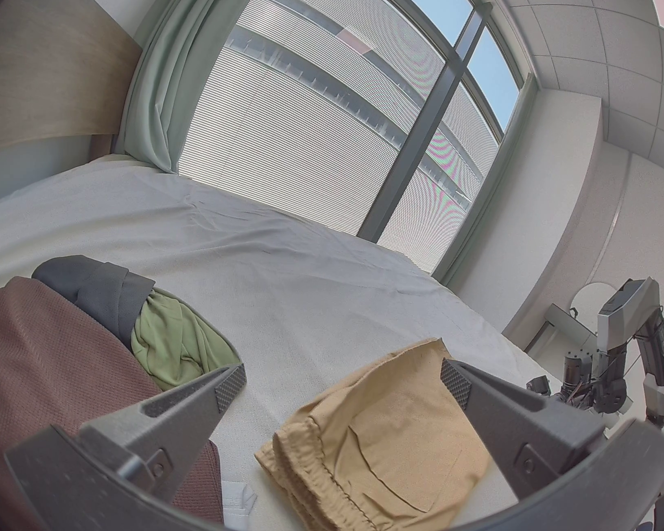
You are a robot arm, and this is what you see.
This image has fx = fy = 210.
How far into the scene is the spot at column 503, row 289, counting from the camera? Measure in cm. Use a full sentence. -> Seen from the camera, the spot at column 503, row 289 lies at a depth of 161.5 centimetres.
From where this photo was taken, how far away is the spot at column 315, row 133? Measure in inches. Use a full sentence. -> The range from the camera to the spot at column 315, row 133 is 42.0 inches.
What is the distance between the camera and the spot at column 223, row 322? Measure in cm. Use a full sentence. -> The spot at column 223, row 322 sits 26.6 centimetres from the camera.
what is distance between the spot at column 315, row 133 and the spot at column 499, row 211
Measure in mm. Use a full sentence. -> The actual distance between the spot at column 315, row 133 and the spot at column 499, row 211 is close to 1863 millimetres.
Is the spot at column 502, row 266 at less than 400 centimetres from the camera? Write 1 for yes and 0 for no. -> 1
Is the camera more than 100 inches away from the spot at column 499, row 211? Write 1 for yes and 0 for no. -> 0
